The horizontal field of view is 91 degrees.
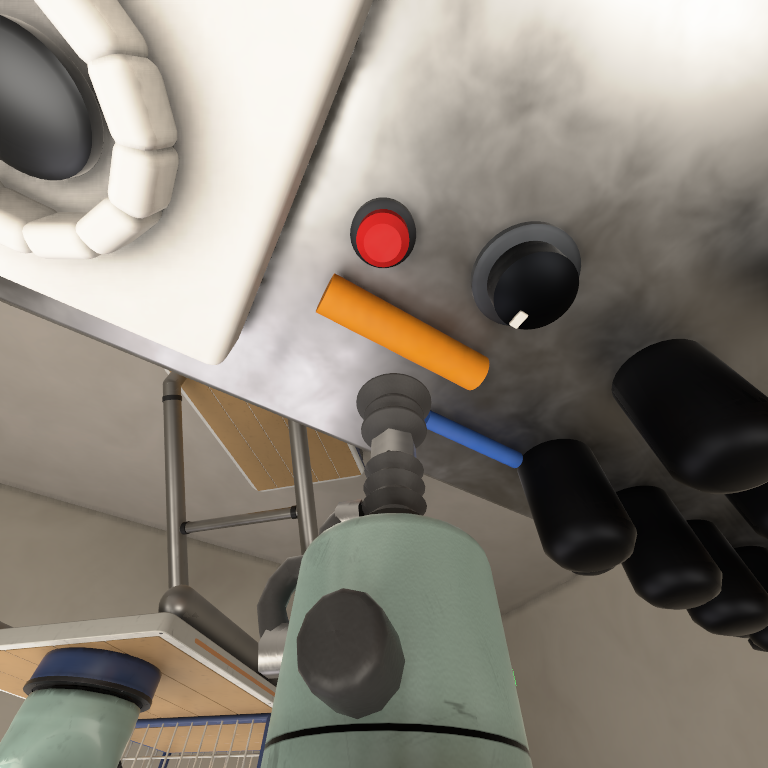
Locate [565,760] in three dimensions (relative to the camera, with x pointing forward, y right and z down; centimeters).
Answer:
(197.4, 95.7, 198.5)

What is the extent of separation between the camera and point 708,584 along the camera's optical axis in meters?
0.399

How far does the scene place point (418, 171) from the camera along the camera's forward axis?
0.273 metres

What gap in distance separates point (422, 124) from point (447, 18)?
5.4 centimetres

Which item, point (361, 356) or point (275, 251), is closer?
point (275, 251)

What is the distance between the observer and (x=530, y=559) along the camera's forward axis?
2234 mm

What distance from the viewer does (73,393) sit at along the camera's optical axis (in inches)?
59.87

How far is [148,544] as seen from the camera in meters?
2.033

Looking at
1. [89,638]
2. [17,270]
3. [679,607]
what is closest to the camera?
[17,270]

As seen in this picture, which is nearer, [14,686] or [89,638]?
[89,638]

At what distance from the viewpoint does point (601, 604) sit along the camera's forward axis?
214.2 centimetres

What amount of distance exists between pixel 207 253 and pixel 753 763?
8.047 ft

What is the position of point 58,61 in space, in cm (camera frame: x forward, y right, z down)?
(18.8, -16.3, -16.2)

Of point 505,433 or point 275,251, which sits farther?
point 505,433

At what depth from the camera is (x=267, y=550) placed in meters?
2.231

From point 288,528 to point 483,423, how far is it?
76.28 inches

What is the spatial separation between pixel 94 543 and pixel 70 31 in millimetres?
2410

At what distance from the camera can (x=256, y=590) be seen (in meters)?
2.148

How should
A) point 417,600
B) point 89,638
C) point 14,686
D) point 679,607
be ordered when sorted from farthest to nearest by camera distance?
1. point 14,686
2. point 89,638
3. point 679,607
4. point 417,600

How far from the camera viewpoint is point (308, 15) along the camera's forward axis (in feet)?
0.608

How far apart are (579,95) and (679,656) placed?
2434 mm

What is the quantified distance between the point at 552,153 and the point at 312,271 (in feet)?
0.657

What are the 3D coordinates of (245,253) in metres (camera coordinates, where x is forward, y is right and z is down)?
(0.257, -0.095, -0.090)
